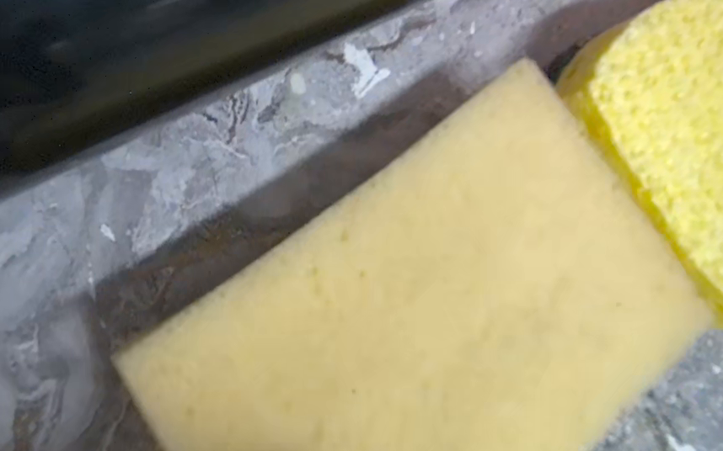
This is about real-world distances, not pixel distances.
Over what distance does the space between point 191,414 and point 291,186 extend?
0.056 metres

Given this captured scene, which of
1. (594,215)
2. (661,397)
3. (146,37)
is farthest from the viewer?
(661,397)

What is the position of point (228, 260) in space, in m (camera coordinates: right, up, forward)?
(-0.031, -0.007, 0.125)

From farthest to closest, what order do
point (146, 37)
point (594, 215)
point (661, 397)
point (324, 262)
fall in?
point (661, 397)
point (594, 215)
point (324, 262)
point (146, 37)

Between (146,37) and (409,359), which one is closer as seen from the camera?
(146,37)

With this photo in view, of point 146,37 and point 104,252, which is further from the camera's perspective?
point 104,252

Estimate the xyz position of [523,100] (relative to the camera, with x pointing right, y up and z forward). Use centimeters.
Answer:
(3.4, 2.6, 13.7)

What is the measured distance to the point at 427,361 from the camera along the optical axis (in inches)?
4.54

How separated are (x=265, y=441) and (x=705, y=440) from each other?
0.121 meters

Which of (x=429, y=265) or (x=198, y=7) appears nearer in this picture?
(x=198, y=7)

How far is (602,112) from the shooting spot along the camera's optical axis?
145 mm

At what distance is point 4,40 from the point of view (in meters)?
0.062

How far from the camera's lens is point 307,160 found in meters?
0.137

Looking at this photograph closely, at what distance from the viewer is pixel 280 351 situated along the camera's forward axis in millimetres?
105

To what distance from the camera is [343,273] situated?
11.3cm

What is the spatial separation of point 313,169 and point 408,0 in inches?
1.66

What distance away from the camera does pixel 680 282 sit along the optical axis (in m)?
0.144

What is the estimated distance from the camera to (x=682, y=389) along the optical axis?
16.7 cm

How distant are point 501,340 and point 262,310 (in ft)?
0.160

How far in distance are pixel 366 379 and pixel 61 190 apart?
0.073 meters

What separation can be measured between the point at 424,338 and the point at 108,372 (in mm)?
64

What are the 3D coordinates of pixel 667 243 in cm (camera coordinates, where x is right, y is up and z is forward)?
(6.7, -0.4, 14.8)

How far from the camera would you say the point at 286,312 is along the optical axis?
0.350ft
